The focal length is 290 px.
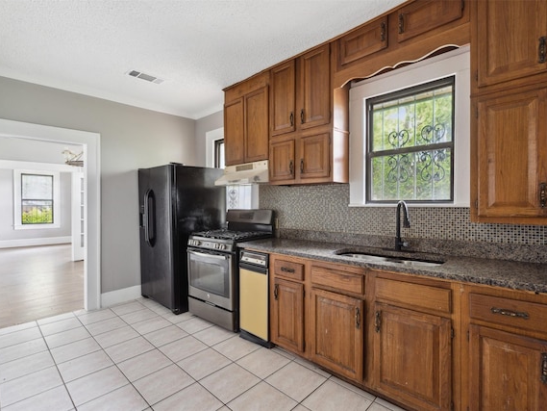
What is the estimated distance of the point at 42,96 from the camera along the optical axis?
10.8 feet

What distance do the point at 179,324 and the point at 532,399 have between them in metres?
2.90

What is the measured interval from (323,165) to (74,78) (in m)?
2.97

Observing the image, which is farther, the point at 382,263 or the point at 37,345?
the point at 37,345

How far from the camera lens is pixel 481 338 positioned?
1.54 meters

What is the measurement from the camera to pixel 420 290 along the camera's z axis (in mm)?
1731

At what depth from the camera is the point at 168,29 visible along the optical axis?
2365 mm

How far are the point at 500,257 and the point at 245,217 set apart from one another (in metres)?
2.50

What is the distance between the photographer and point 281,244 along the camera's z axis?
2821mm

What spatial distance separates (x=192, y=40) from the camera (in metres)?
2.54

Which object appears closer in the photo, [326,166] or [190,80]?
[326,166]

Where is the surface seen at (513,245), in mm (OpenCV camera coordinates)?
(1578, 266, 1924)

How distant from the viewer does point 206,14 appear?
219 cm

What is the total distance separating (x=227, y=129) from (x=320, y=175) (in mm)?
1463

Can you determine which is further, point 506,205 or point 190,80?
point 190,80

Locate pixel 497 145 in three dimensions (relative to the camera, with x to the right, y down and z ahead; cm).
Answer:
(131, -35, 171)

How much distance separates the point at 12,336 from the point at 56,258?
15.4 feet

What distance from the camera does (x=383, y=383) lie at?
1.91 m

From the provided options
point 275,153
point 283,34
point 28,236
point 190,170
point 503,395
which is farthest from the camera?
point 28,236

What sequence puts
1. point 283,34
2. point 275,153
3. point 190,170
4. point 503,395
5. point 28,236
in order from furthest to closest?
point 28,236
point 190,170
point 275,153
point 283,34
point 503,395

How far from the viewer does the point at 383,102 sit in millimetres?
2597

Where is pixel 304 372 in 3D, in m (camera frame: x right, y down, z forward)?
(0.24, 1.31, 2.29)

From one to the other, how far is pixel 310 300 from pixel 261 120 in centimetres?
190
